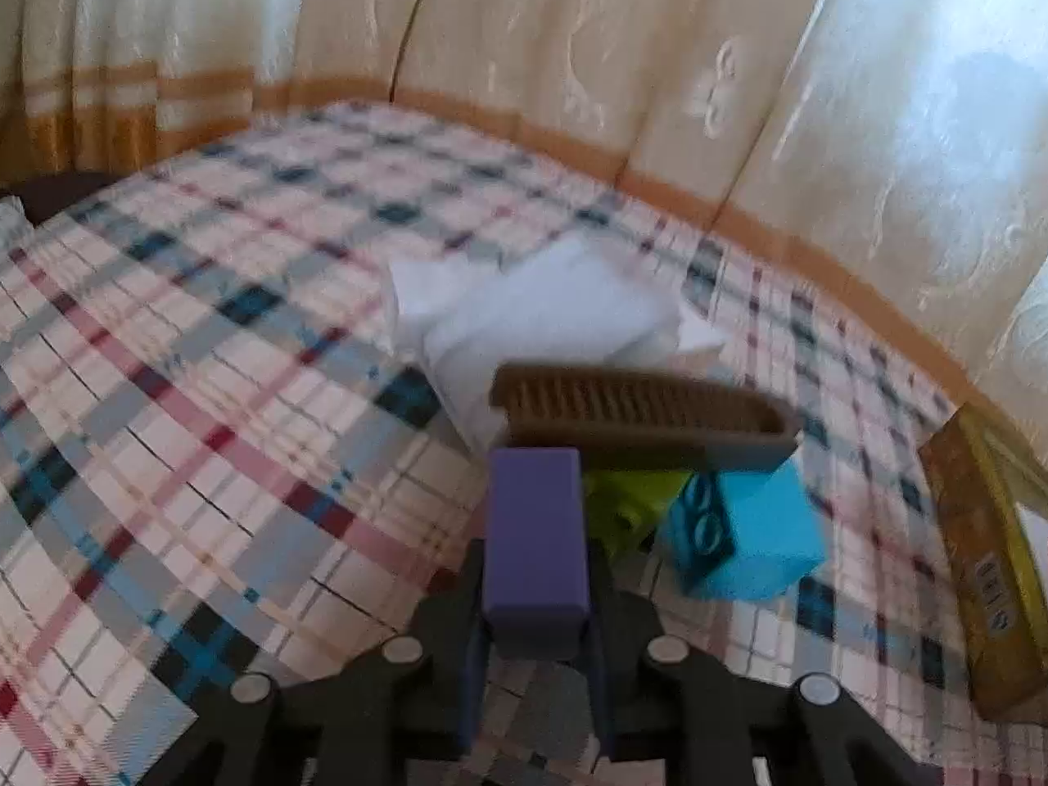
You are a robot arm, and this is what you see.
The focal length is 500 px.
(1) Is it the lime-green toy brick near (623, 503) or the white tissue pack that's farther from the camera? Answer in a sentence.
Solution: Of the lime-green toy brick near (623, 503) and the white tissue pack, the camera is farther from the white tissue pack.
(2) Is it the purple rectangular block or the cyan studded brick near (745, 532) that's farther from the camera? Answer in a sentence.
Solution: Of the purple rectangular block and the cyan studded brick near (745, 532), the camera is farther from the cyan studded brick.
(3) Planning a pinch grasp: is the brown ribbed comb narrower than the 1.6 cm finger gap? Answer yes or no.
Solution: No
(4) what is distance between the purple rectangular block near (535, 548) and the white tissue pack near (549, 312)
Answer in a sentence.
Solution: The distance separating the purple rectangular block and the white tissue pack is roughly 8.2 cm.
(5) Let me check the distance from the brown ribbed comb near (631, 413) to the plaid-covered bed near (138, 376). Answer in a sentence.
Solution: A string stretched from the brown ribbed comb to the plaid-covered bed would measure 16.6 cm.
